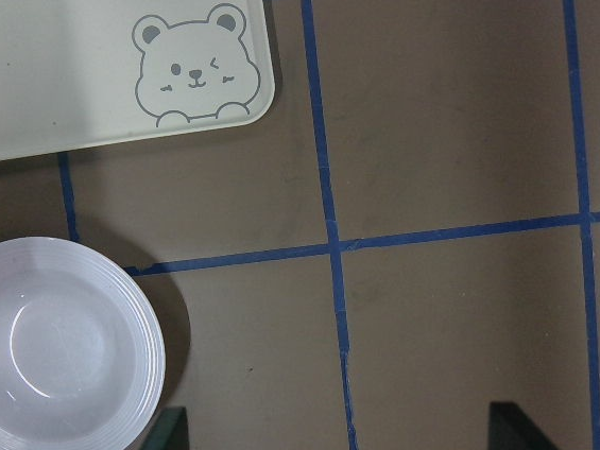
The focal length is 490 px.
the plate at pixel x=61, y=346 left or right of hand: Left.
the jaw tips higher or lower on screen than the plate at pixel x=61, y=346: Lower.
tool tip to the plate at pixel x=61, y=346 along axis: 0.31 m.
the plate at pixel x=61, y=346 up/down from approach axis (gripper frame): 0.08 m down.
